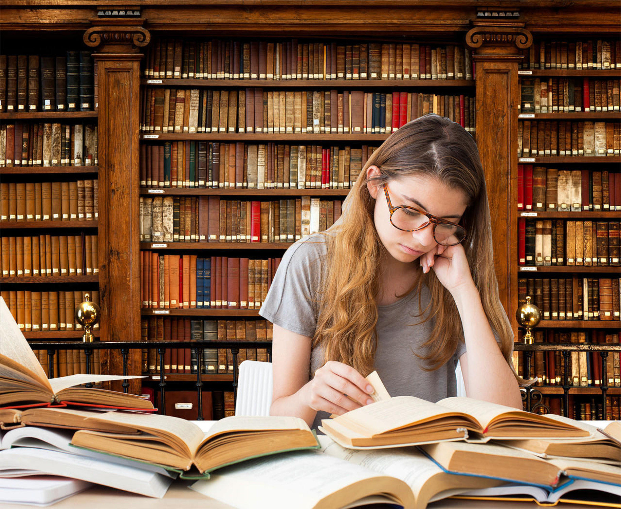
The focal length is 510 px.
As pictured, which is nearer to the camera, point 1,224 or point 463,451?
point 463,451

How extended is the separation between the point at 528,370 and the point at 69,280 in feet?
8.21

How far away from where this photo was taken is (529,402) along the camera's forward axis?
240cm

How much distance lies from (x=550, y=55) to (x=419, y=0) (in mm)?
858

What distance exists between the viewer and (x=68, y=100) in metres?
2.96

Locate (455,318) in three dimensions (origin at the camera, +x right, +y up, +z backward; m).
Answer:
(0.36, -0.16, -1.29)

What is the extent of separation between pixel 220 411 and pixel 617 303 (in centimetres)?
238

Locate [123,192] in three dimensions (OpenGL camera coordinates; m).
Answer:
(-1.03, 0.34, -2.84)

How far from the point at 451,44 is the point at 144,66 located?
70.0 inches

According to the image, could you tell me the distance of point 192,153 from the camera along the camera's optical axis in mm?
2961

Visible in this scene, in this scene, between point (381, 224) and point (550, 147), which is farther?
point (550, 147)

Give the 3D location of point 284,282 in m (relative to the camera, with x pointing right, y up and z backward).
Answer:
(-0.06, -0.07, -1.20)

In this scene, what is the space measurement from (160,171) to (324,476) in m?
2.70

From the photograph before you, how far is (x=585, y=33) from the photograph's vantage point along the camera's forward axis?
2.90 meters

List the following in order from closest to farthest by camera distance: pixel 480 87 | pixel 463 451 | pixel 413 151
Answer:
pixel 463 451 < pixel 413 151 < pixel 480 87

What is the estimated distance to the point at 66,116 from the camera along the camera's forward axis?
292 cm

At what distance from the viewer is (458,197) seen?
1118 mm

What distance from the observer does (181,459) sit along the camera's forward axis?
563mm

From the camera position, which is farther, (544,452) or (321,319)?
(321,319)

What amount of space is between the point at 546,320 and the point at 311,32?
83.0 inches

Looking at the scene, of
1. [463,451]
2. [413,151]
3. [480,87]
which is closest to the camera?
[463,451]

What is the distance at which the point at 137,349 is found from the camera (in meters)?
2.85

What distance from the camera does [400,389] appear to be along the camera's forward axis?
1.23m
